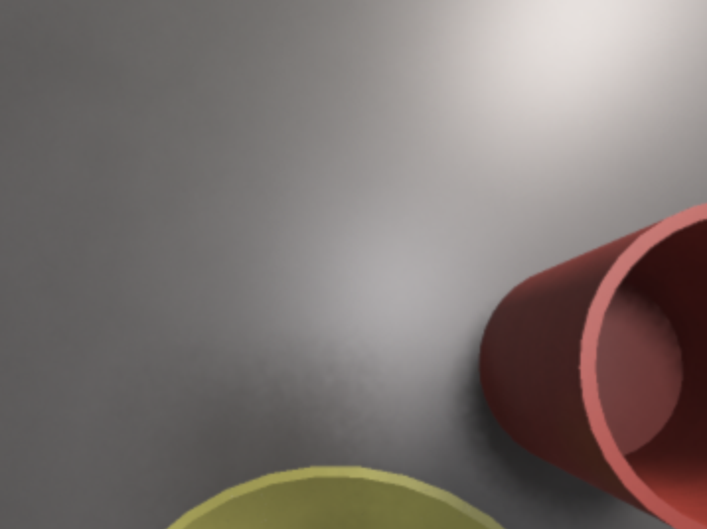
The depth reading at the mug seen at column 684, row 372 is 7 inches.
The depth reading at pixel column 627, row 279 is 8 inches.
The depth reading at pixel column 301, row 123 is 8 inches.
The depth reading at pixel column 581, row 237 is 8 inches.
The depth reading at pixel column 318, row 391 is 7 inches.
